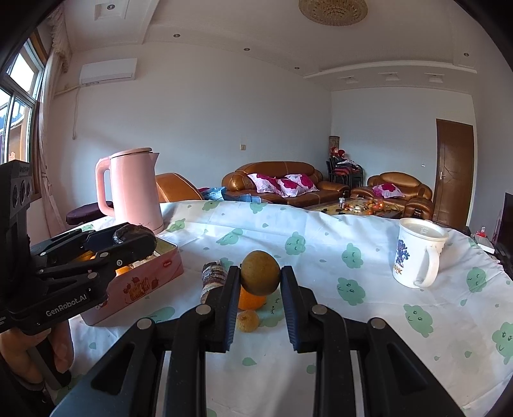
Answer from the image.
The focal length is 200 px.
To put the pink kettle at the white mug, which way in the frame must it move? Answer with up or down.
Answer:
down
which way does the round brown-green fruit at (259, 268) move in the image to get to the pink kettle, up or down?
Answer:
up
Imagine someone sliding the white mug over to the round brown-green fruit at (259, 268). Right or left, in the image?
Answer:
left
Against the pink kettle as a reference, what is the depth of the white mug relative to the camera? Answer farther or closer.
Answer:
closer
